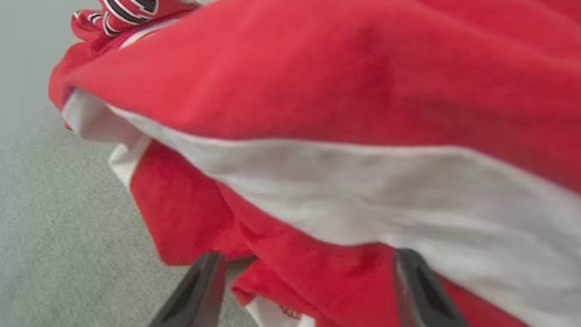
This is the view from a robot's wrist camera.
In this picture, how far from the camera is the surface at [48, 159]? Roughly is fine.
The depth is 30 cm.
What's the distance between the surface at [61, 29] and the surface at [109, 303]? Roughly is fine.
They're about 79 cm apart.
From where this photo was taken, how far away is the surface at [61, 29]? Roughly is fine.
The surface at [61, 29] sits about 83 cm away.
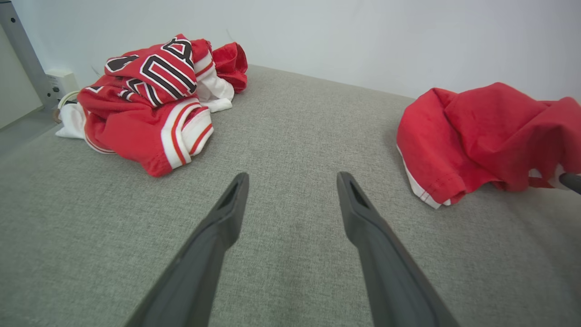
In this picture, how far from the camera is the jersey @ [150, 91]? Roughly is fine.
The depth is 20 cm.
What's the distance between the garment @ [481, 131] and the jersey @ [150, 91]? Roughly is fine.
They're about 32 cm apart.
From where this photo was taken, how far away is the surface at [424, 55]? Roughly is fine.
The surface at [424, 55] sits about 53 cm away.
